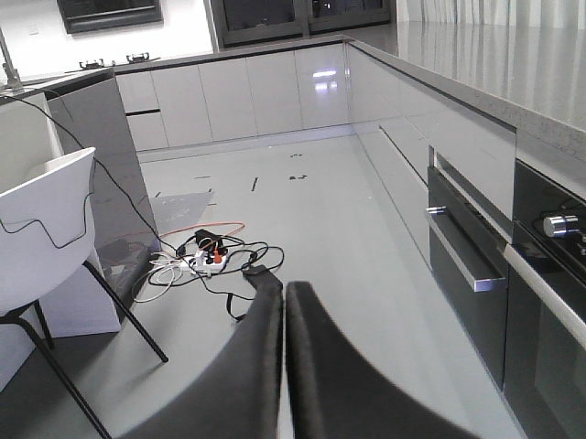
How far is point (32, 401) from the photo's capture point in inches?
57.17

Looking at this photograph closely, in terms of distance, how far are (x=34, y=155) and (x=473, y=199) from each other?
4.145 feet

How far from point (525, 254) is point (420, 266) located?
1102 millimetres

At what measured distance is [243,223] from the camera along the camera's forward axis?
2518 millimetres

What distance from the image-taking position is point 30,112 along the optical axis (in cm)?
137.3

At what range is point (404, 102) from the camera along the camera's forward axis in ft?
5.44

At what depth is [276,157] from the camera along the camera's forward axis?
11.940 feet

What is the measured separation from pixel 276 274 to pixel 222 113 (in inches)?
88.53

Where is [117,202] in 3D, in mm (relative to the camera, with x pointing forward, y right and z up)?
(1885, -686, -11)

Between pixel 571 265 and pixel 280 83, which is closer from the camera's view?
pixel 571 265

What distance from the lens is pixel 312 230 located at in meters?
2.31

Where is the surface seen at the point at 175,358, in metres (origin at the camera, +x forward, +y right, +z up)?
(1.544, -0.366, -0.541)

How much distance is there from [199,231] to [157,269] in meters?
0.29

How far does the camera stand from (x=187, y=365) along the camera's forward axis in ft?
4.94

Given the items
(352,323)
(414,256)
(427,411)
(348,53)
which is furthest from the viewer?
(348,53)

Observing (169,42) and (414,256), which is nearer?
(414,256)

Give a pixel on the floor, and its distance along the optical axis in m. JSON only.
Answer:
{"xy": [330, 247], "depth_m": 2.125}

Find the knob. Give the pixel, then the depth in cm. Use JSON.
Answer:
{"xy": [560, 225], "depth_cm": 69.1}

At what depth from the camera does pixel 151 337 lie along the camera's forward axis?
4.983ft
